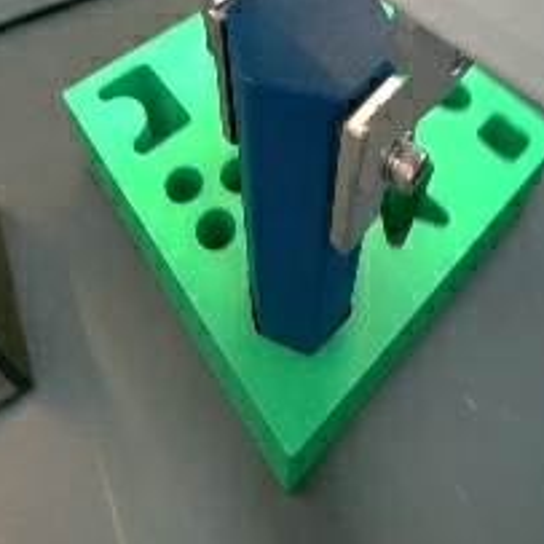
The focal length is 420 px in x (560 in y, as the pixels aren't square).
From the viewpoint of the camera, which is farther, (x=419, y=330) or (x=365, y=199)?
(x=419, y=330)

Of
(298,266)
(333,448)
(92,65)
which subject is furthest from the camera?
(92,65)

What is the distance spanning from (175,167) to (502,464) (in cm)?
21.9

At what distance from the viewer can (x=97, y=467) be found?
224 mm

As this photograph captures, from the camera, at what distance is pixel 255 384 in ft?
0.622

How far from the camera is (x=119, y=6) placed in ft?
1.323

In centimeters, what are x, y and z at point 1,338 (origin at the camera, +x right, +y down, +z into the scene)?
(-14.0, 2.6, 21.7)

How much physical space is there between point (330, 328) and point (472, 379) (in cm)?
10.7

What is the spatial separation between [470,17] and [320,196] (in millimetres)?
67

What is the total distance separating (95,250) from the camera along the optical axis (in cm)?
28.2

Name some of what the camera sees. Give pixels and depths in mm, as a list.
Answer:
- board [314, 403]: 186 mm

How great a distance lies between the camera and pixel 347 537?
0.210 m

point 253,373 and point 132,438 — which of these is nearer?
point 253,373

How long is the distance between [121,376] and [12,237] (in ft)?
0.393

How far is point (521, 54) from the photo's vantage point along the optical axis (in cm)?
6.9

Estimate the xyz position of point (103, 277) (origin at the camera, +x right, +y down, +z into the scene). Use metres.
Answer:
(-0.110, 0.002, 0.274)

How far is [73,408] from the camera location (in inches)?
9.36

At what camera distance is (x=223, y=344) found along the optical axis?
19.8 centimetres
